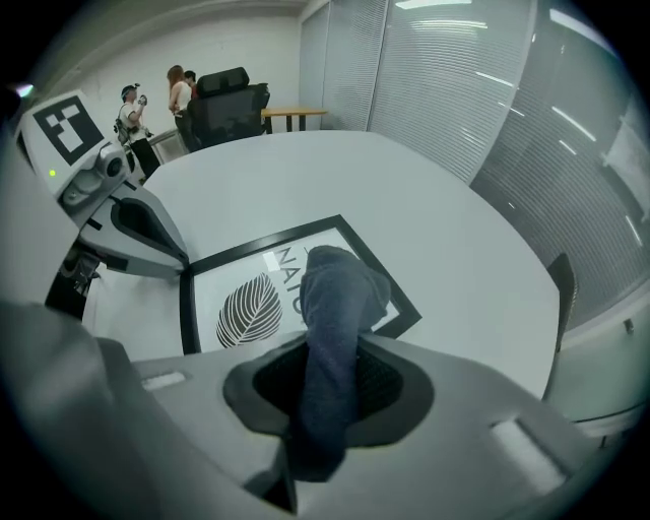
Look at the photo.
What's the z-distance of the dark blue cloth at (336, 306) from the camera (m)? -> 0.092 meters.
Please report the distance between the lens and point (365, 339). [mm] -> Depth: 85 millimeters.
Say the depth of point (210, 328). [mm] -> 112 millimeters.
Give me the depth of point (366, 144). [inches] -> 18.6 inches.
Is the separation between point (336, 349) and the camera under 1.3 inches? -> no
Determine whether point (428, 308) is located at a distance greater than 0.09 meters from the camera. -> yes
